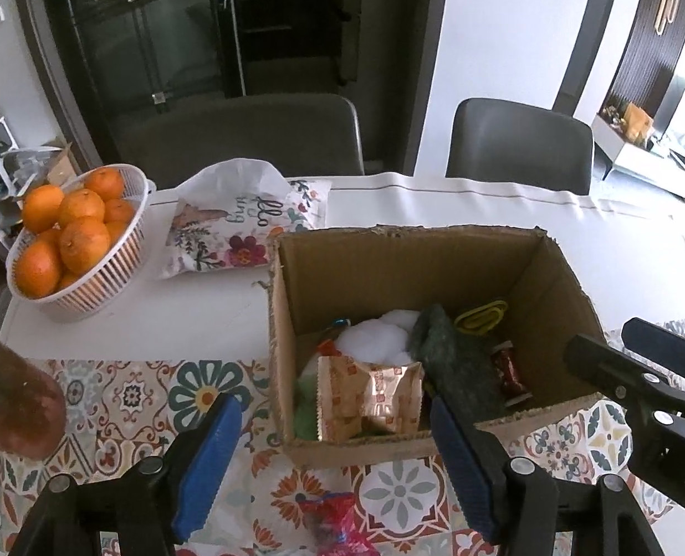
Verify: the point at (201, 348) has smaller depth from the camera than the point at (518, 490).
no
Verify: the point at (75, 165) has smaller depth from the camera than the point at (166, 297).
no
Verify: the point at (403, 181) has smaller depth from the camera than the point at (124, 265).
no
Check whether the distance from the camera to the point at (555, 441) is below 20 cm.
no
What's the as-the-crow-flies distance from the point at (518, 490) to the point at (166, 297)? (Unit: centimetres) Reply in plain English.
Looks like 41.6 cm.
